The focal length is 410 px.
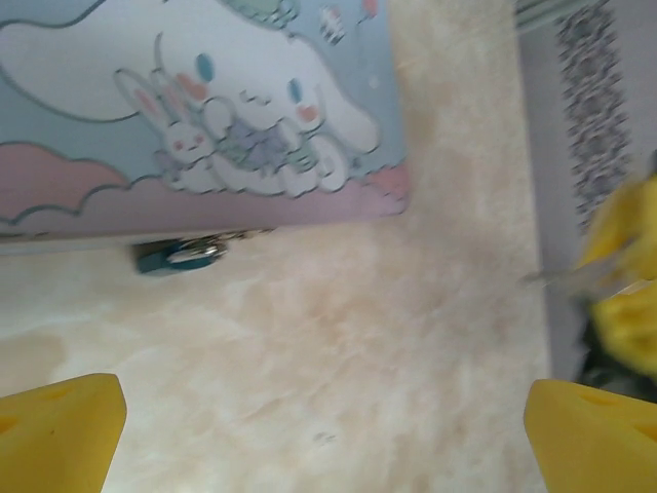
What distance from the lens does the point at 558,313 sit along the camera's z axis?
0.591 metres

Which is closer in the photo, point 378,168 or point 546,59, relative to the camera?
point 378,168

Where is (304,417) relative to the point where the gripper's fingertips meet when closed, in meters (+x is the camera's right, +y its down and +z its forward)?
(-0.011, 0.059, 0.130)

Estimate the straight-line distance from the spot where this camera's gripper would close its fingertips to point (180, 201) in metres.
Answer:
0.061

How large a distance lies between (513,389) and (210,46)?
18.15 inches

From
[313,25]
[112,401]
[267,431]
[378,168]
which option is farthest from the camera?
[267,431]

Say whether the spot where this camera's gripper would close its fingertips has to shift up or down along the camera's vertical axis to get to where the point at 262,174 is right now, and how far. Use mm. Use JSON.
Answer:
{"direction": "up", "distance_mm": 58}

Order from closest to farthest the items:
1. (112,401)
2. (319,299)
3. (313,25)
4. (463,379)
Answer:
(112,401) < (313,25) < (319,299) < (463,379)

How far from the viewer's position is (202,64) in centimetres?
11.3

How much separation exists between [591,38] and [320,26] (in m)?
0.634

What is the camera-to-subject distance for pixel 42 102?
84 mm

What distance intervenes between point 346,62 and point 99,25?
0.094 m

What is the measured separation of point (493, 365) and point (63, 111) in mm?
424

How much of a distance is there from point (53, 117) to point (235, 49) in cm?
5.8

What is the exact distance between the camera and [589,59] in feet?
1.929

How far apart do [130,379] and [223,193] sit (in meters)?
0.096

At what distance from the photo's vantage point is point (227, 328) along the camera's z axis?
0.195 metres

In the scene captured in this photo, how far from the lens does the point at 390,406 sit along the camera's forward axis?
282mm

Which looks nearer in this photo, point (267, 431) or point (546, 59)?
point (267, 431)

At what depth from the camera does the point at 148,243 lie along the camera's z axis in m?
0.171

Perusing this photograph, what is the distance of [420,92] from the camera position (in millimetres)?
357

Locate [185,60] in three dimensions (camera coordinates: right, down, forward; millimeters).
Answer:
(-37, -52, 109)

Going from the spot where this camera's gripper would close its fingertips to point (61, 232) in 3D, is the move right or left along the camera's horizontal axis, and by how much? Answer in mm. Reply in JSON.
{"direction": "left", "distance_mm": 56}

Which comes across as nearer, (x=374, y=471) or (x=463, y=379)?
(x=374, y=471)

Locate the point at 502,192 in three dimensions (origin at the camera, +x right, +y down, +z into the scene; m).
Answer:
(0.216, -0.068, 0.480)

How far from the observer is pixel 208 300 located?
0.623ft

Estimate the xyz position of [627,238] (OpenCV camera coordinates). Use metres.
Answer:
(0.089, -0.003, 0.116)
